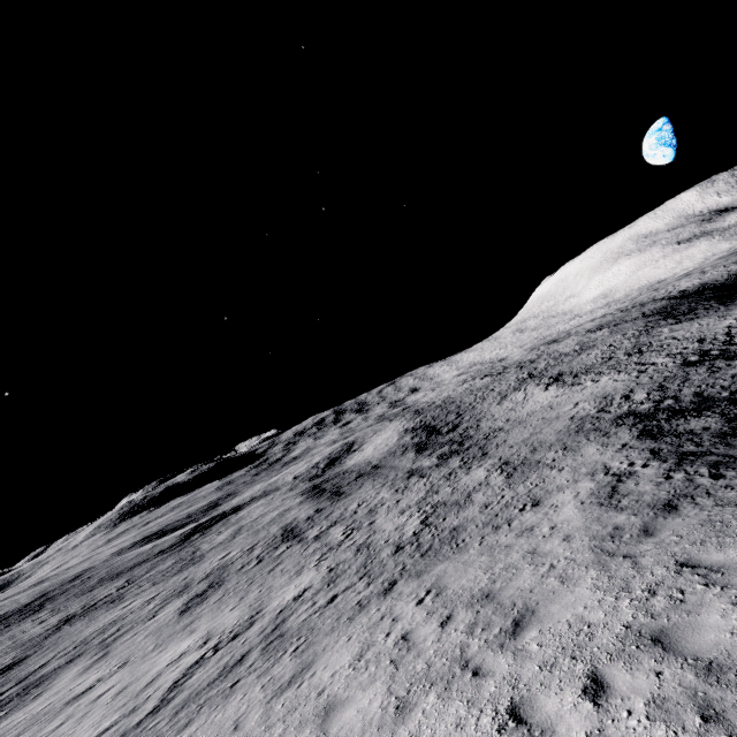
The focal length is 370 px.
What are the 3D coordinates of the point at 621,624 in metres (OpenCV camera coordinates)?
(3.85, 3.90, 5.61)

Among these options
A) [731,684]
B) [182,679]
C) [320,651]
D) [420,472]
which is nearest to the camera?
[731,684]

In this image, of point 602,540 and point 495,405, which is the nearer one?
point 602,540

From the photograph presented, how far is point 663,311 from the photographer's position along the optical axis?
2448 inches

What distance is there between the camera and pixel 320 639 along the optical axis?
35.4 ft

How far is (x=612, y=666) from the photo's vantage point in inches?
192

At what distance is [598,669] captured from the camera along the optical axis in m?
4.92

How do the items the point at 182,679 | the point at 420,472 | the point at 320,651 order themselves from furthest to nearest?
1. the point at 420,472
2. the point at 182,679
3. the point at 320,651

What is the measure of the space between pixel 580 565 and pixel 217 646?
45.9 ft

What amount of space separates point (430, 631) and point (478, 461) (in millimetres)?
20417

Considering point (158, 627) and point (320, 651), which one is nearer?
point (320, 651)

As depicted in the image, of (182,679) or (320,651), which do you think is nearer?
(320,651)

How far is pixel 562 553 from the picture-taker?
361 inches

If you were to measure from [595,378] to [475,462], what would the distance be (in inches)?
875

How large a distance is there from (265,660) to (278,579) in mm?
9551

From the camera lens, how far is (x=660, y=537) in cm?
802

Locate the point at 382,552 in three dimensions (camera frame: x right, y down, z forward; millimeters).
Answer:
(661, 8434, 16922)

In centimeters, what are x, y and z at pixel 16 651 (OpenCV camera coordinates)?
(-2872, 2308, 3008)

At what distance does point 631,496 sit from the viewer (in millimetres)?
11297

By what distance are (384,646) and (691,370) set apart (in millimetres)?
32575

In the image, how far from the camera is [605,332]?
65562mm

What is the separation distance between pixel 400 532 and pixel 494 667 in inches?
521

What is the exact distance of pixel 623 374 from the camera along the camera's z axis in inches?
1438
